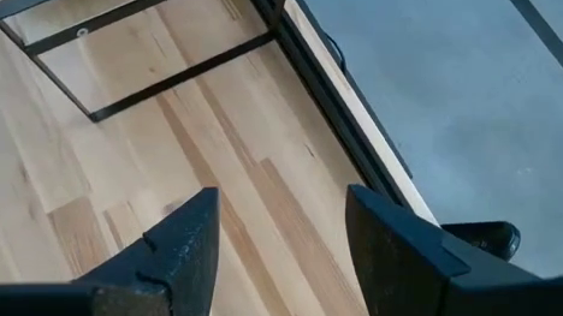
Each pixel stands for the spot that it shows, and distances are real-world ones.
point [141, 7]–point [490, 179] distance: 1.38m
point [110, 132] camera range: 0.36m
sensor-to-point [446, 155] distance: 1.36m
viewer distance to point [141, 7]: 0.25m
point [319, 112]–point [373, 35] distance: 1.13m
